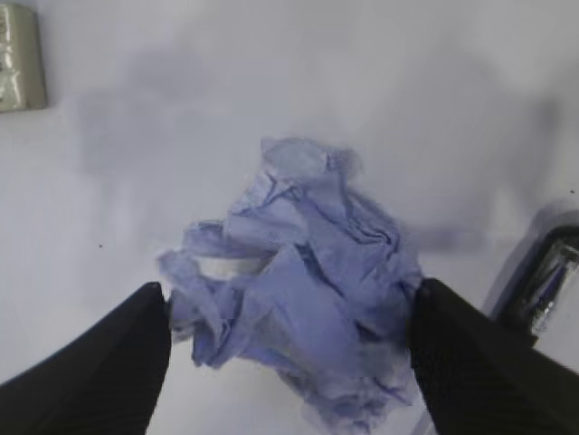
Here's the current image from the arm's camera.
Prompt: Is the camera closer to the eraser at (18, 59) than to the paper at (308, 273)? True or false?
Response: False

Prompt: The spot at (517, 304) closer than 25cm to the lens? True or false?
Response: True

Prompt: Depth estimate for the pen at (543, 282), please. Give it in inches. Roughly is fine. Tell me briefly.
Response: The z-distance from the camera to the pen at (543, 282) is 6in.

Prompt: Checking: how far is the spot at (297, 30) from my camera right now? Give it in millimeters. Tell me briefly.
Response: The spot at (297, 30) is at a depth of 141mm.

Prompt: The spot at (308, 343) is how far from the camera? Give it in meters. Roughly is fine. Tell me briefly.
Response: Relative to the camera, the spot at (308, 343) sits at a depth of 0.11m.

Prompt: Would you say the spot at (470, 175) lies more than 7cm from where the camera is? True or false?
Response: True

